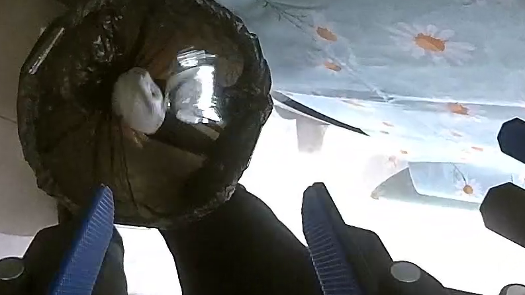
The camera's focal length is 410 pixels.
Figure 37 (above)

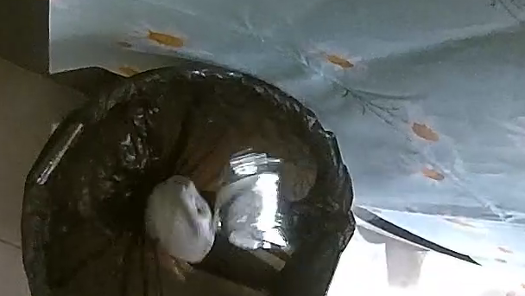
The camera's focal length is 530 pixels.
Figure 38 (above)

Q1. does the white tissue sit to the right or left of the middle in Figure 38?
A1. Left

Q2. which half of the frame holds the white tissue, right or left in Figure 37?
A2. Left

